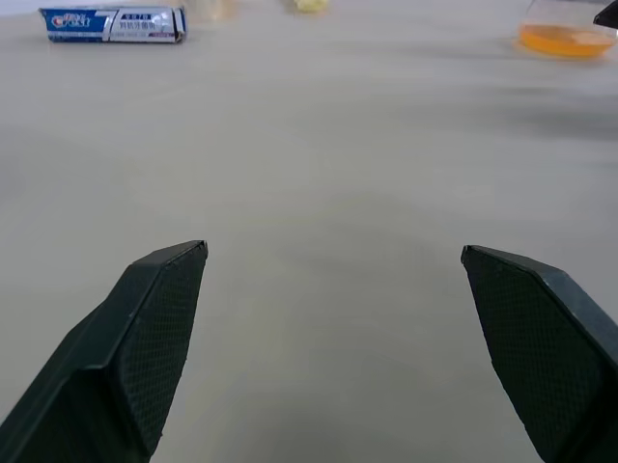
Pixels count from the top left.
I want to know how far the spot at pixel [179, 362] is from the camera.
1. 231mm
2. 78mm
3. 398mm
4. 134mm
2
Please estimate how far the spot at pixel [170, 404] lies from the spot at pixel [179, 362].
8mm
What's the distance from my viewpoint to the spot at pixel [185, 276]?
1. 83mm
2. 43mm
1
